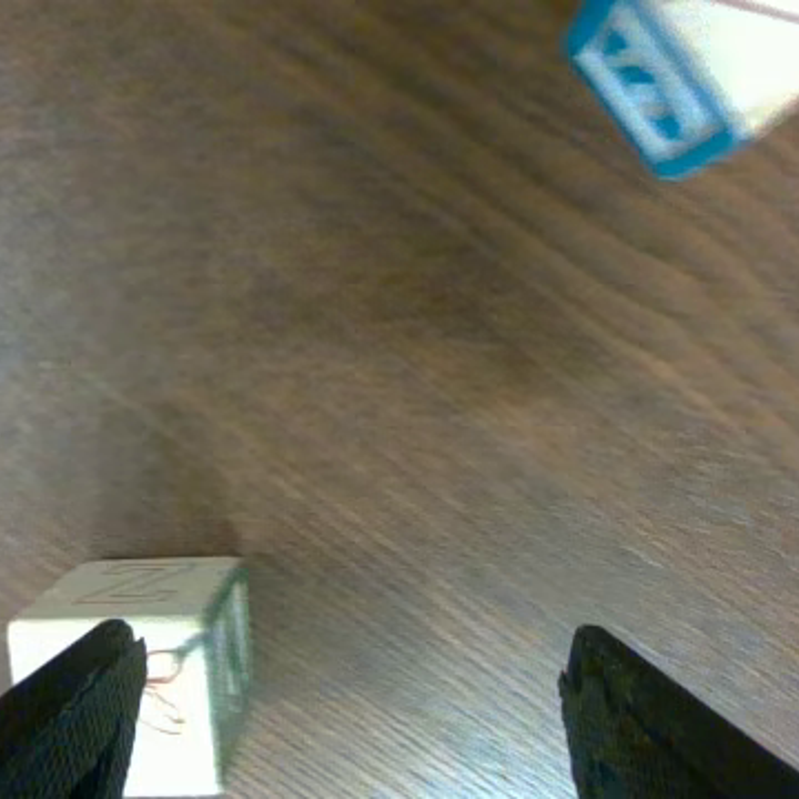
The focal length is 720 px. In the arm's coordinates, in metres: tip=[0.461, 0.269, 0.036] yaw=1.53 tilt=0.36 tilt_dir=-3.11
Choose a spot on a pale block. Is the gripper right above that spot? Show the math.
Pale block: at (180, 595)
Where the gripper would land: (355, 562)
Error right in the image: about -0.028 m
Error up in the image: about 0.000 m
Image right, in the arm's axes = (cos(yaw), sin(yaw)) = (cos(1.53), sin(1.53)) = (0.041, 0.999)
Image up, in the arm's axes = (-sin(yaw), cos(yaw)) = (-0.999, 0.041)
Move = error right * image right + error up * image up = -0.028 * (0.041, 0.999) + 0.000 * (-0.999, 0.041) = (-0.001, -0.028) m
Goal = tip + move = (0.461, 0.269) + (-0.001, -0.028) = (0.460, 0.241) m
Distance to move = sqrt((-0.001)^2 + (-0.028)^2) = 0.028 m
Lined up (within 0.02 m)? 0.028 >= 0.02, so no
